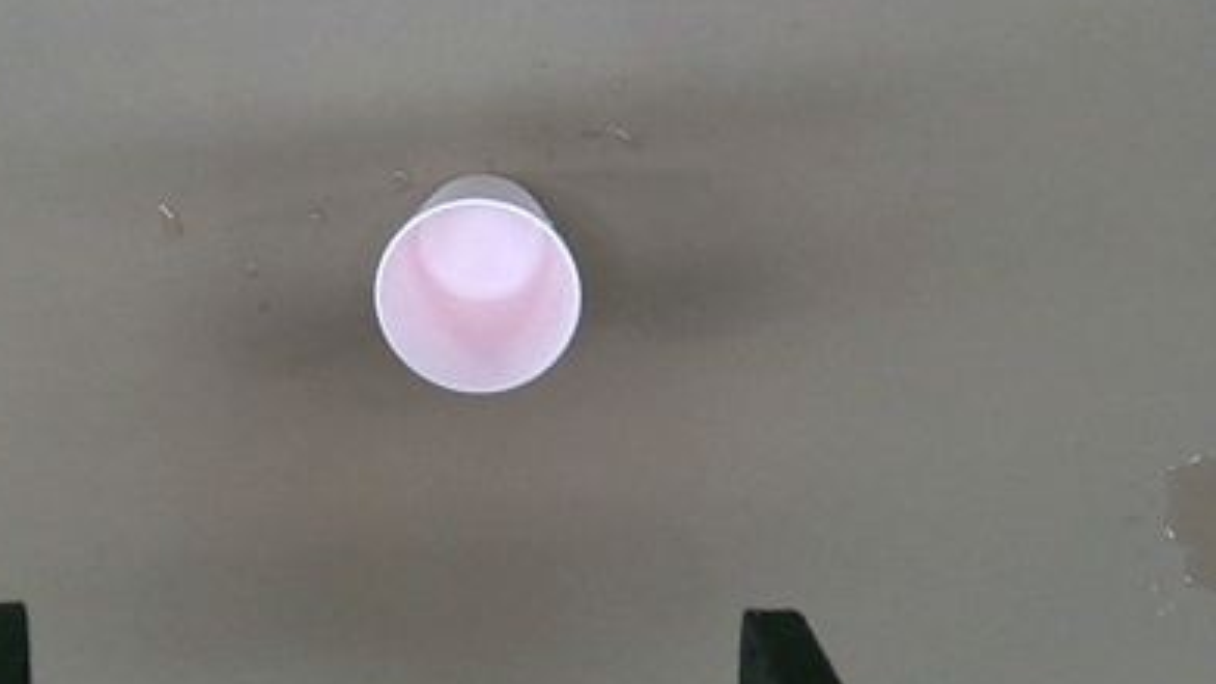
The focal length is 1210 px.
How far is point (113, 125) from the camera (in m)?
0.53
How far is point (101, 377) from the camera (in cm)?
55.5
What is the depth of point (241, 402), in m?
0.56
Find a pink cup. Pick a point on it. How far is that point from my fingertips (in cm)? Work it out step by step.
Where the fingertips would meet: at (391, 637), depth ≈ 16.4 cm
Pink cup: at (480, 296), depth ≈ 53.3 cm
Ahead = object depth − fingertip depth = 53.3 − 16.4 = 36.9 cm
Right of the fingertips ≈ 1.6 cm
Down from the fingertips ≈ -1.1 cm
Distance = √(ahead² + right² + down²) = √(36.9² + 1.6² + (-1.1)²) = 37.0 cm
